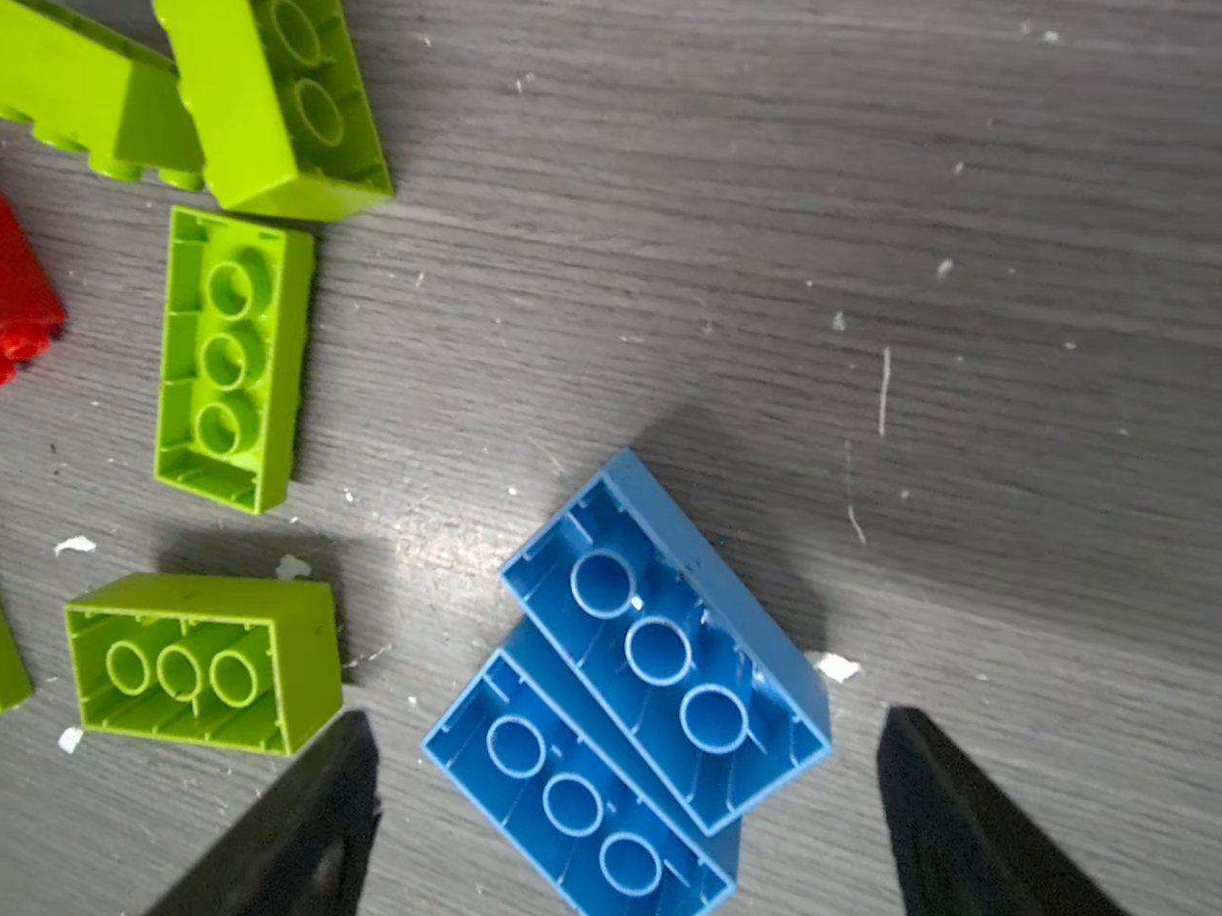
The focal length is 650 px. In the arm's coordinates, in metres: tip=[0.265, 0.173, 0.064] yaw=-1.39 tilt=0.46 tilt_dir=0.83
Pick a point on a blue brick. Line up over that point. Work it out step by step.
Blue brick: pixel (677, 649)
Going straight down, the gripper lands at: (675, 634)
Error right in the picture ~ 0.000 m
Error up in the picture ~ -0.005 m
Picture right, in the arm's axes = (cos(yaw), sin(yaw)) = (cos(-1.39), sin(-1.39)) = (0.180, -0.984)
Picture up, in the arm's axes = (-sin(yaw), cos(yaw)) = (0.984, 0.180)
Move = error right * picture right + error up * picture up = 0.000 * (0.180, -0.984) + (-0.005) * (0.984, 0.180) = (-0.005, -0.001) m
New position = tip + move = (0.265, 0.173) + (-0.005, -0.001) = (0.260, 0.172) m
Distance to move = sqrt((-0.005)**2 + (-0.001)**2) = 0.005 m
Already lined up (within 0.02 m)? 0.005 < 0.02, so yes
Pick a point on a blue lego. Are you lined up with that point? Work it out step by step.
Blue lego: pixel (529, 745)
Going straight down, the gripper lands at: (675, 634)
Error right in the picture ~ -0.033 m
Error up in the picture ~ -0.031 m
Picture right, in the arm's axes = (cos(yaw), sin(yaw)) = (cos(-1.39), sin(-1.39)) = (0.180, -0.984)
Picture up, in the arm's axes = (-sin(yaw), cos(yaw)) = (0.984, 0.180)
Move = error right * picture right + error up * picture up = -0.033 * (0.180, -0.984) + (-0.031) * (0.984, 0.180) = (-0.036, 0.027) m
New position = tip + move = (0.265, 0.173) + (-0.036, 0.027) = (0.229, 0.200) m
Distance to move = sqrt((-0.036)**2 + 0.027**2) = 0.045 m
Lined up (within 0.02 m)? 0.045 >= 0.02, so no
